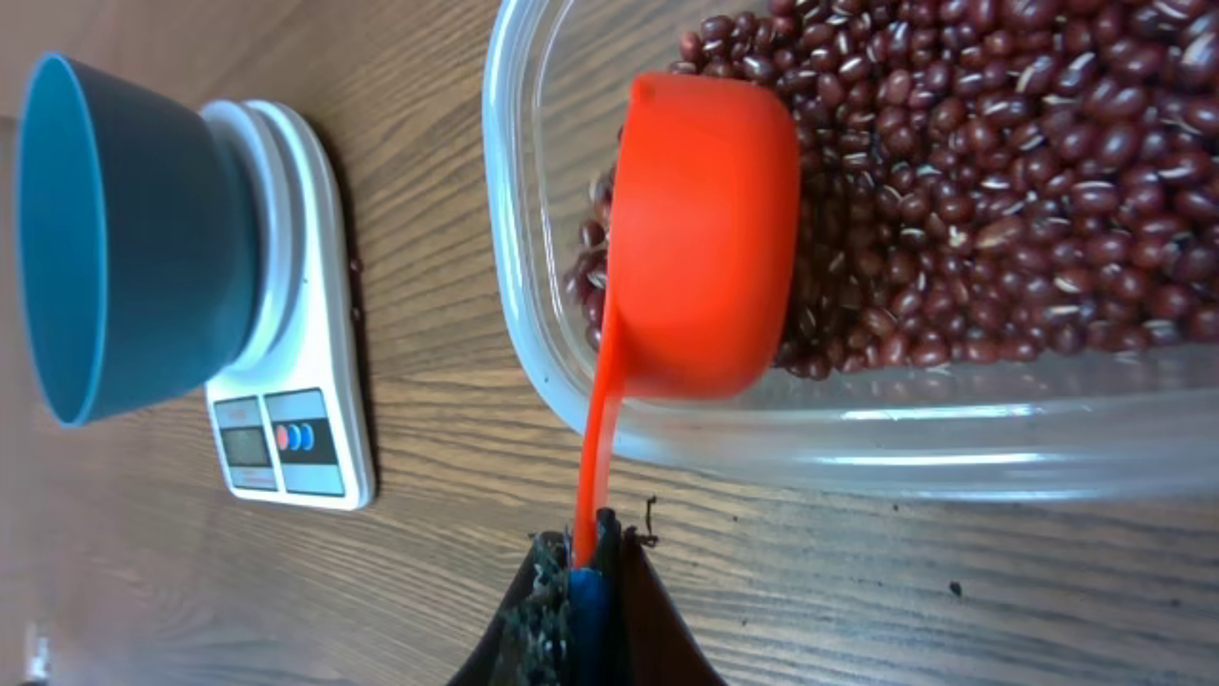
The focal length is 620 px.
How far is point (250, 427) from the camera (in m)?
0.352
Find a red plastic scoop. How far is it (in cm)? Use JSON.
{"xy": [705, 216], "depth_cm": 10.0}
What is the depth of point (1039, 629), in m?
0.141
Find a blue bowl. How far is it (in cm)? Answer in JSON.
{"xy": [138, 225], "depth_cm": 23.6}
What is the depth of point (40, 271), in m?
0.333
